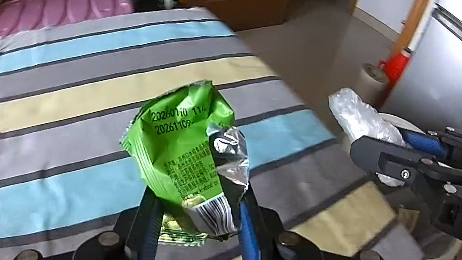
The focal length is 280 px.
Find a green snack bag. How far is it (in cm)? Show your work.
Location: (167, 137)
Opposite edges: (163, 94), (221, 236)
Span in pixels = sqrt((221 - 163)^2 + (236 - 94)^2) = 153 px
Actual span ≈ 6.1 cm
Depth = focal length * actual span / span in pixels = 280 * 6.1 / 153 = 11.2 cm
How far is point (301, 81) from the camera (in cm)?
121.4
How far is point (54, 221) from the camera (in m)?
0.16
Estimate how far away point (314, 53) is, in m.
1.46
